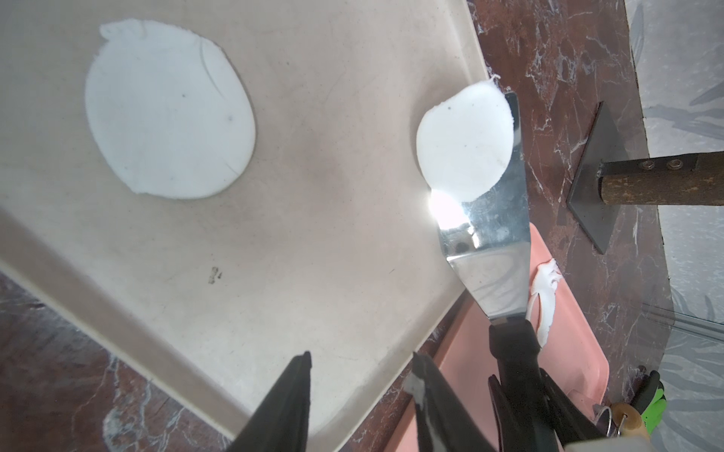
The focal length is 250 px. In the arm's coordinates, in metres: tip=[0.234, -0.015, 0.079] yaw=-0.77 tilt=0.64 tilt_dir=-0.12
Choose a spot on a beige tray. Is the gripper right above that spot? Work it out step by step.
Beige tray: pixel (335, 281)
Spot straight below the gripper: (304, 306)
Error right in the image ≈ 0.020 m
Error up in the image ≈ 0.011 m
Image right, in the arm's axes = (cos(yaw), sin(yaw)) = (cos(-0.77), sin(-0.77)) = (0.718, -0.696)
Image up, in the arm's axes = (-sin(yaw), cos(yaw)) = (0.696, 0.718)
Move = error right · image right + error up · image up = 0.020 · (0.718, -0.696) + 0.011 · (0.696, 0.718) = (0.022, -0.006) m
New position = tip + move = (0.234, -0.015) + (0.022, -0.006) = (0.256, -0.021) m
Distance to move = √(0.022² + (-0.006)²) = 0.023 m
Lined up (within 0.02 m)? 0.023 ≥ 0.02, so no
